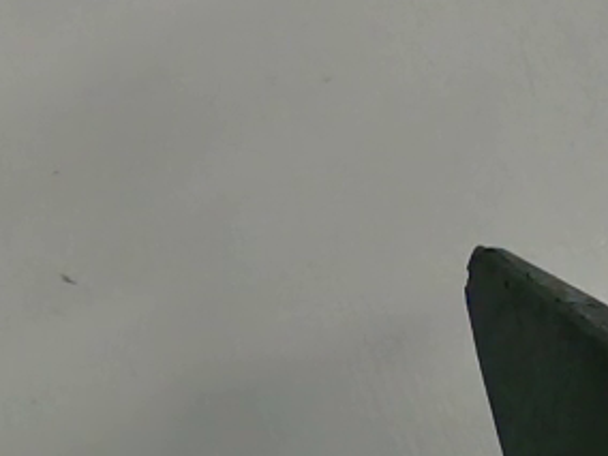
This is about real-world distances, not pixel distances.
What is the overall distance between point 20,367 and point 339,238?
140mm

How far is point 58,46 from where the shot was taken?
364mm

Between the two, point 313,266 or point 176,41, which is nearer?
point 313,266

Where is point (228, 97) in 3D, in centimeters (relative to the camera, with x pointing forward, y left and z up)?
(34.4, 3.2, 5.4)

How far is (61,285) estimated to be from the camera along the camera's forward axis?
0.342 m

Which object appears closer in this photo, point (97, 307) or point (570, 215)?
point (570, 215)

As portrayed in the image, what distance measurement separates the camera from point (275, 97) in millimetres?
340

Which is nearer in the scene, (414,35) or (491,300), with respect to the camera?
(491,300)

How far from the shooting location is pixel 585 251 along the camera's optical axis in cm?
30.8

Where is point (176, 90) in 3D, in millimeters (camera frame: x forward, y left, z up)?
(349, 54, 58)

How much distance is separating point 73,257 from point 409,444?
0.496 ft

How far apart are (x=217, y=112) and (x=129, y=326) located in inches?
3.69

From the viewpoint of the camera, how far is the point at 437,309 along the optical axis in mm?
313

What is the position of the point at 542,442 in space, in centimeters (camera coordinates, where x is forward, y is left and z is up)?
(12.0, -3.2, -2.9)

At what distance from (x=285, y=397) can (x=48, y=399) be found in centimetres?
9.7

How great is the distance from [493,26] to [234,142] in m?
0.111

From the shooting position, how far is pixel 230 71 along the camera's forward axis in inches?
13.64

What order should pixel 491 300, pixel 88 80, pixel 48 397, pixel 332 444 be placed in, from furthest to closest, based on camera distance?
pixel 88 80 → pixel 48 397 → pixel 332 444 → pixel 491 300

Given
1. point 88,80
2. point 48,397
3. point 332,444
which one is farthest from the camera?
point 88,80

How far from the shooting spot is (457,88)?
1.074ft

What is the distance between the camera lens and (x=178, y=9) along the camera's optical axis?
0.356 meters

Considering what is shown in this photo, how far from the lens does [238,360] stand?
1.059 feet

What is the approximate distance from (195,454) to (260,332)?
5.1 cm
